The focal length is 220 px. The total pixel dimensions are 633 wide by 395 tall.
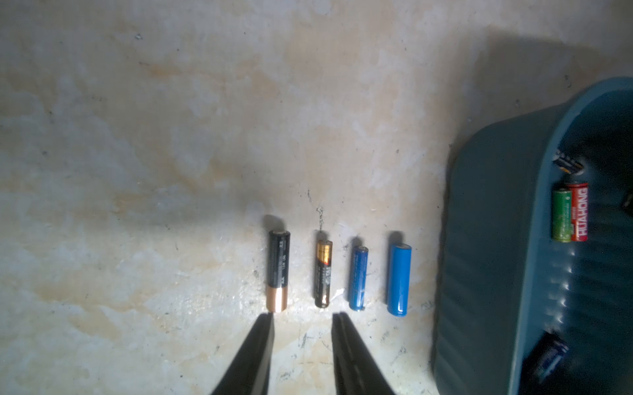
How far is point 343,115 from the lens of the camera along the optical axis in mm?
147

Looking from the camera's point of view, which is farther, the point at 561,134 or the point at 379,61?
the point at 379,61

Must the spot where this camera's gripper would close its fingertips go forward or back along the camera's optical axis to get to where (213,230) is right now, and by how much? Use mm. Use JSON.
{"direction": "forward", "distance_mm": 44}

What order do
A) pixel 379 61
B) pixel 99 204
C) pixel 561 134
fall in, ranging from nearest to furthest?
1. pixel 561 134
2. pixel 99 204
3. pixel 379 61

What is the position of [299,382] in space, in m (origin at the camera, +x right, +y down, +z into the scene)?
(-0.007, 0.128, 0.164)

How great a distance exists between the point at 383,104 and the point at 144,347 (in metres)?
0.21

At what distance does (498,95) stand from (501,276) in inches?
5.10

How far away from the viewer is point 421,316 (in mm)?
180

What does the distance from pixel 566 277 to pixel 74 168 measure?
1.255ft

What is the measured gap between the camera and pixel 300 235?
0.15 meters

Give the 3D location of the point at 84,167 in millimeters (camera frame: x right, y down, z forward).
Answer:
(-123, -16, 121)

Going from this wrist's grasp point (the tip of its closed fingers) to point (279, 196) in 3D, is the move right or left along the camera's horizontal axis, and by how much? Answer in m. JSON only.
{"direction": "left", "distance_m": 0.020}

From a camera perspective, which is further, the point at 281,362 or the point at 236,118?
the point at 281,362

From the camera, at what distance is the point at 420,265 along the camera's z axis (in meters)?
0.17

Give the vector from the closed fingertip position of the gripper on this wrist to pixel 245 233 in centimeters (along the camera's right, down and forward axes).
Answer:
(-4.1, -2.9, 4.8)

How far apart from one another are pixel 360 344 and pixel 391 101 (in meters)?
0.14

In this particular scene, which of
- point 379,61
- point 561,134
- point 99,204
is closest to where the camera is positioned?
point 561,134

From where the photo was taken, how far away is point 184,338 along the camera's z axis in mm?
143

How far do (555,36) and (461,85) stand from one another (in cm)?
9.3

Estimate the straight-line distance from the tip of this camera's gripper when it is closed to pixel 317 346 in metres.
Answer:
0.09

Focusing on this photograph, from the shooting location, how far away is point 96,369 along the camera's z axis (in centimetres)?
13.5

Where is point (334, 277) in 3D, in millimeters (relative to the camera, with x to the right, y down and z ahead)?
(18, 54, 160)

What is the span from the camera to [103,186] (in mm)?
124

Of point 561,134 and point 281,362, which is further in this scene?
point 281,362

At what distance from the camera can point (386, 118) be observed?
0.15 meters

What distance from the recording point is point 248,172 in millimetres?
139

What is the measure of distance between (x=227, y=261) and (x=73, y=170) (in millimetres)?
95
